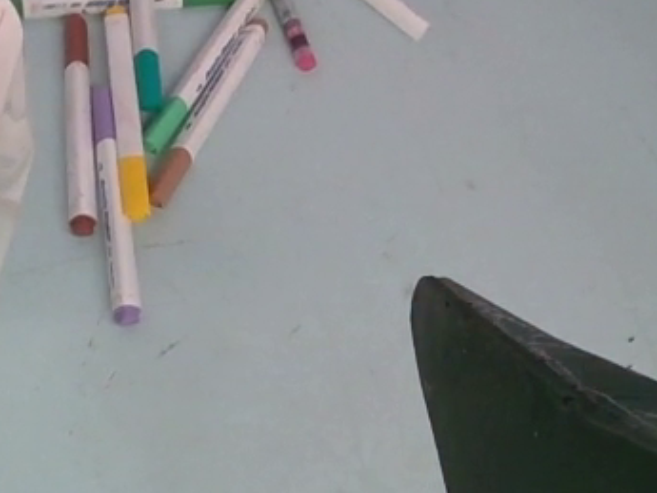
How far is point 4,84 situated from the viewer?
0.230 metres

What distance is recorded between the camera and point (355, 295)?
402mm

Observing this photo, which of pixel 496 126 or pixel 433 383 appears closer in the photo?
pixel 433 383

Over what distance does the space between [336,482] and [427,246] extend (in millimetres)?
125

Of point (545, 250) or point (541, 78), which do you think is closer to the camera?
point (545, 250)

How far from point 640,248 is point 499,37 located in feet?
0.454

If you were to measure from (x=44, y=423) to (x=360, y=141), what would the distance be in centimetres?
21.2

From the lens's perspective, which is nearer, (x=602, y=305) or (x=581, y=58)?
(x=602, y=305)

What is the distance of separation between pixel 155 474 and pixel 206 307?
7.9 centimetres

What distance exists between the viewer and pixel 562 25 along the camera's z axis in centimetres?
50.0

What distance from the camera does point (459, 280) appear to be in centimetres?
42.0

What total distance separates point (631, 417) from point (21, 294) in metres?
0.317

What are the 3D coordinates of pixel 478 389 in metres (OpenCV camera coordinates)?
(0.021, 0.020, 0.123)

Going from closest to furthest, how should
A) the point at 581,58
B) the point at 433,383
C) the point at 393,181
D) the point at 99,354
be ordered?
1. the point at 433,383
2. the point at 99,354
3. the point at 393,181
4. the point at 581,58

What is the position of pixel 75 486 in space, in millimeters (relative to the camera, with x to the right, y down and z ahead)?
(-106, 101, 336)

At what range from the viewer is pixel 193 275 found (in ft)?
1.260

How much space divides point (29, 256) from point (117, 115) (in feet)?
0.268

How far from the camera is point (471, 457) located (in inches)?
5.03

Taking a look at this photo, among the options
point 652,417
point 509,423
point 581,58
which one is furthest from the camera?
point 581,58

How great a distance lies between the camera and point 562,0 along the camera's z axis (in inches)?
20.01

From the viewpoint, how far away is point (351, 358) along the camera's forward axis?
1.279ft

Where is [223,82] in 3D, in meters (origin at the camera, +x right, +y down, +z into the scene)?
(-0.054, -0.084, 0.415)

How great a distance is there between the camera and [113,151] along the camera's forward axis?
0.384 metres
